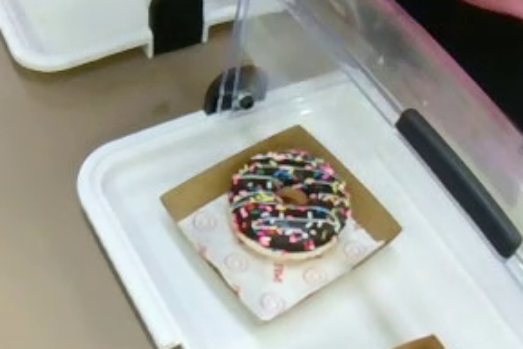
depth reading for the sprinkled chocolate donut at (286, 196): 19.4 inches
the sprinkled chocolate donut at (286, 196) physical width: 3.6 inches
